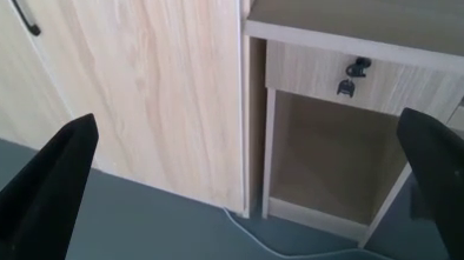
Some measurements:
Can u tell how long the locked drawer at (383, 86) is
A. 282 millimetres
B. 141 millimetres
A
